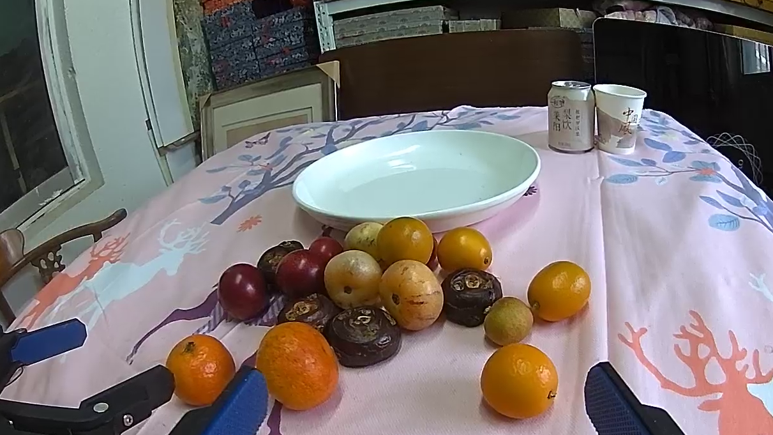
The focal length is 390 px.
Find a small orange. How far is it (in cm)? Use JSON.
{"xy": [558, 292], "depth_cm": 22.8}
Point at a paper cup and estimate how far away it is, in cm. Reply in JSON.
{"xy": [618, 105], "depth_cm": 42.9}
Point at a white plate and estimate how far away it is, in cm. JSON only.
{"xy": [442, 177], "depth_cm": 44.5}
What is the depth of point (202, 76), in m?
1.400
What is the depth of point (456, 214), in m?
0.301
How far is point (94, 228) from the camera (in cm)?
80.8
